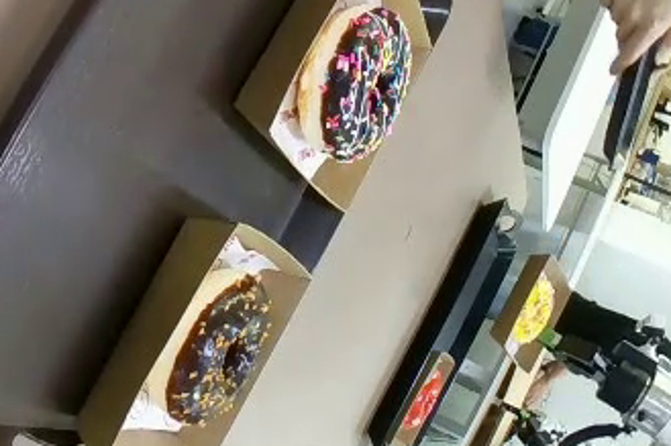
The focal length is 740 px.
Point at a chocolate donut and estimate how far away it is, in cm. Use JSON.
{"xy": [221, 349], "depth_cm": 40.4}
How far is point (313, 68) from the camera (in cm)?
37.2
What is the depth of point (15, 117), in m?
0.246
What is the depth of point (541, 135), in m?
1.604
